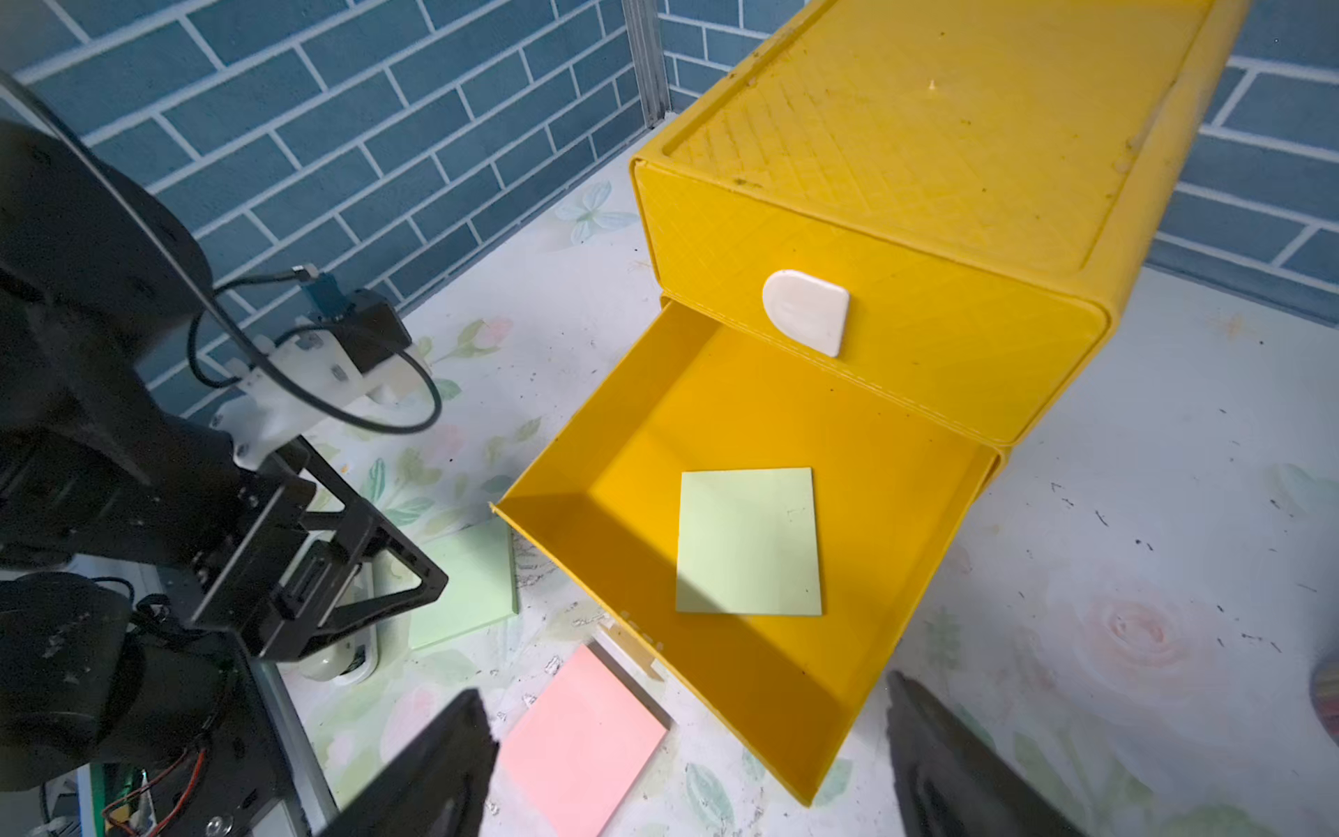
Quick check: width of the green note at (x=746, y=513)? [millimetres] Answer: Approximately 76 millimetres.
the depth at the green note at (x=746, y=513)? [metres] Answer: Approximately 0.271 metres.
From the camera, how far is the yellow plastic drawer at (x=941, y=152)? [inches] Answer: Approximately 7.2 inches.
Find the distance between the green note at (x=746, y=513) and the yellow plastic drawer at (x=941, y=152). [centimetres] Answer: Approximately 18.1 centimetres.
